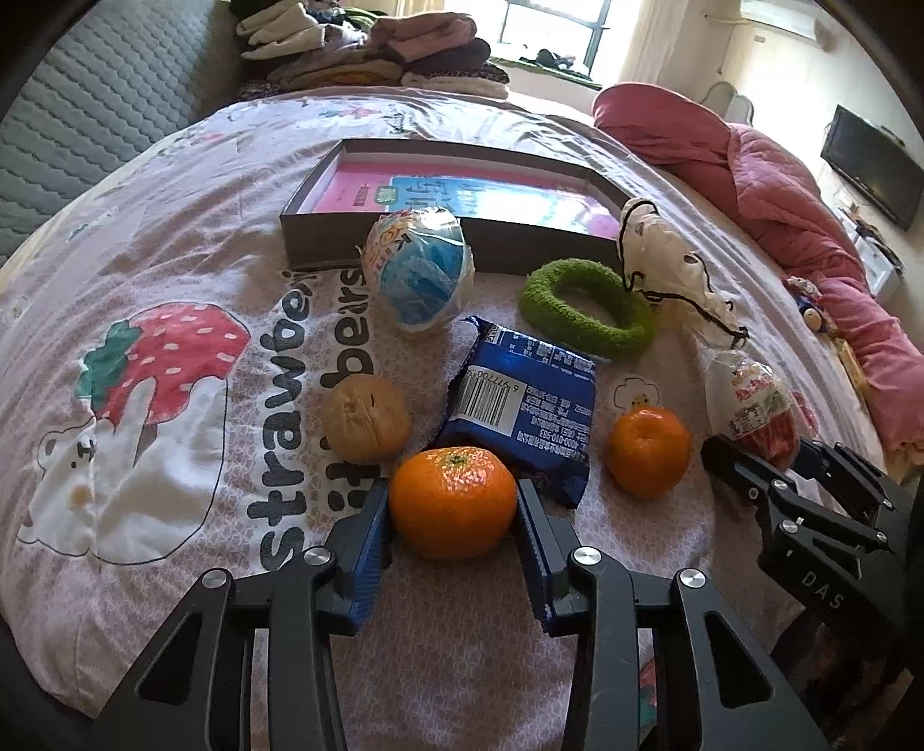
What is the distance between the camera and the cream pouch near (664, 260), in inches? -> I'd say 5.9 in.
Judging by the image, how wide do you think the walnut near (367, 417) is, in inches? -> I'd say 1.3 in.
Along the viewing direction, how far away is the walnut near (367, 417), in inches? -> That's 4.7 in.
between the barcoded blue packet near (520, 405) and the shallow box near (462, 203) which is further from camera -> The shallow box is deeper.
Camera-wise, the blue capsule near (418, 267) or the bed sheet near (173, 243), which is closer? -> The blue capsule, I think.
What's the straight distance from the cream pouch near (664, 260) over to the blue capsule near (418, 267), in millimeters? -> It's about 123 mm.
